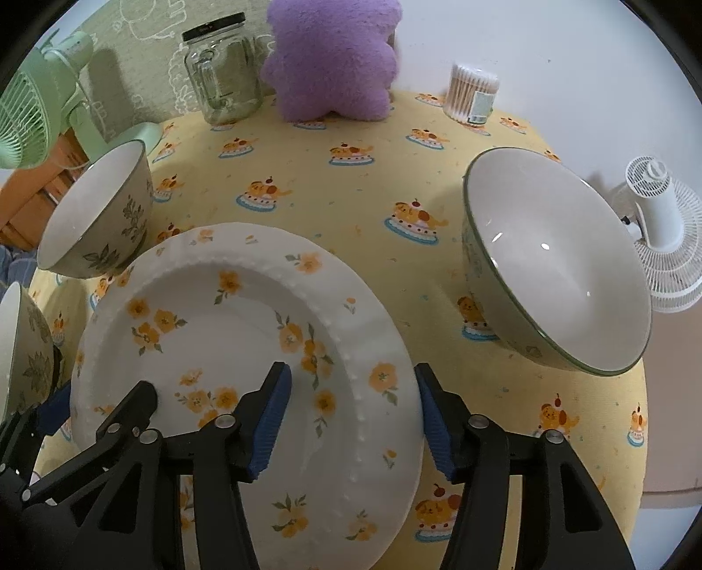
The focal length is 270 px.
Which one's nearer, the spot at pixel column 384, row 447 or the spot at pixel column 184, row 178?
the spot at pixel column 384, row 447
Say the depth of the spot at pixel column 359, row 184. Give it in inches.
7.5 in
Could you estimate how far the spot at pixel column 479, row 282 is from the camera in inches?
3.9 in
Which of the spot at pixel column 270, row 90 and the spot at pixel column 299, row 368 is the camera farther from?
the spot at pixel column 270, row 90
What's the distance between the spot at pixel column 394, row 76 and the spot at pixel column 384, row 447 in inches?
11.8 in
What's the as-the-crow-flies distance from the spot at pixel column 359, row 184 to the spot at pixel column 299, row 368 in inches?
5.5 in
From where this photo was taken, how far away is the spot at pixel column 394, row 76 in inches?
7.7 in
